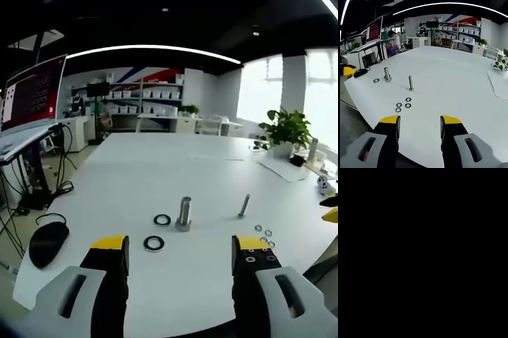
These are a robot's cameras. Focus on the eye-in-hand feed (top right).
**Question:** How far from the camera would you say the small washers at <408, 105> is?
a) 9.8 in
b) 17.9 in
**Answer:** a

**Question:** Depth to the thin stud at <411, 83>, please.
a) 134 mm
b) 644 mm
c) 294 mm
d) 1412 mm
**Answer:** c

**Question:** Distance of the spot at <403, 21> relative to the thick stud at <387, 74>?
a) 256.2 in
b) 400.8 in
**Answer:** a

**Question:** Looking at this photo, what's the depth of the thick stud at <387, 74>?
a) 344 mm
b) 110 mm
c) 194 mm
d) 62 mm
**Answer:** a

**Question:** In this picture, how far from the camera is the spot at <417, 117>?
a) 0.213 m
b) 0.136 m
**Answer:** a

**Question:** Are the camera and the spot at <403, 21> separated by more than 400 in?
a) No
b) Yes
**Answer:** a

